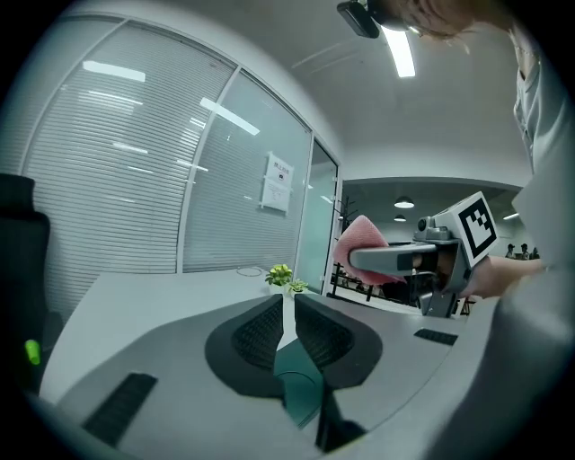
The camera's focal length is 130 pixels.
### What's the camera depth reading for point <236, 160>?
~83.0 centimeters

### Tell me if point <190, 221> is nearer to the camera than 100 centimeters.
Yes

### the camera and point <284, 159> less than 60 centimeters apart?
No

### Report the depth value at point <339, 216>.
~212.7 centimeters

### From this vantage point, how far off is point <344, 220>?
~206.3 centimeters

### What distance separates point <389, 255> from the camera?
~12.8 centimeters

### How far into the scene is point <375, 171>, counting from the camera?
~184.8 centimeters

